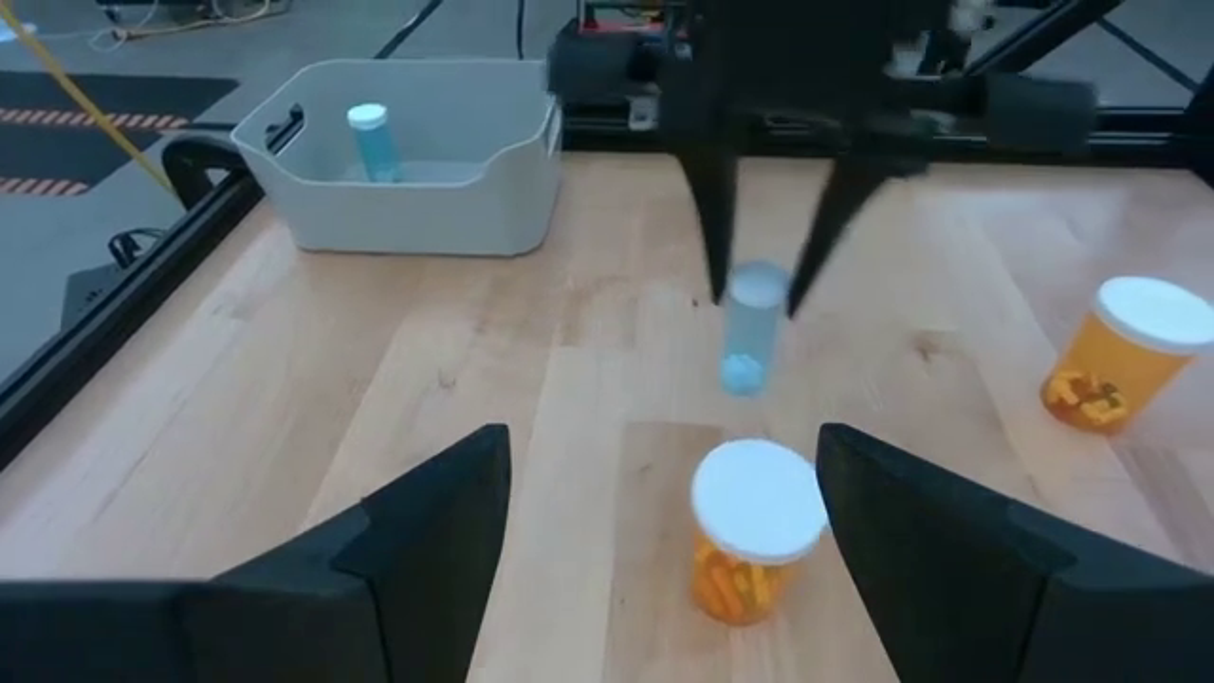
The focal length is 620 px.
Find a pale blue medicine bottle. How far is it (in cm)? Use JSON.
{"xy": [752, 327], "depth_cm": 26.0}
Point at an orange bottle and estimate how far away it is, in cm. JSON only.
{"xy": [754, 541], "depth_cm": 19.2}
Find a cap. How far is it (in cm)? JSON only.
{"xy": [761, 285], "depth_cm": 25.3}
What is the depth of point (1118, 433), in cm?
29.8
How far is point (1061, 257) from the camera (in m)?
0.399
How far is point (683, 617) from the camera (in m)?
0.239
